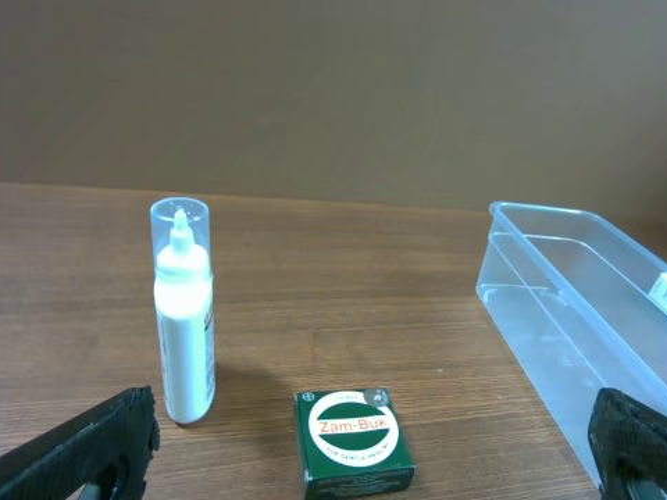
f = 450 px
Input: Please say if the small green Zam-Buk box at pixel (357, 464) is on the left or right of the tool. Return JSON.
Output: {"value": "left"}
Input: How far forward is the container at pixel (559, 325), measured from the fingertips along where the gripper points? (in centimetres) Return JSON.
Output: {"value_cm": 20.8}
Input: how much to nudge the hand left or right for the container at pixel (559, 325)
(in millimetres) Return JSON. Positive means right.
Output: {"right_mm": 137}
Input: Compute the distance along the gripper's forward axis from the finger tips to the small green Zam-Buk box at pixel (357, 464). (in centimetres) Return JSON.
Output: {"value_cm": 10.6}
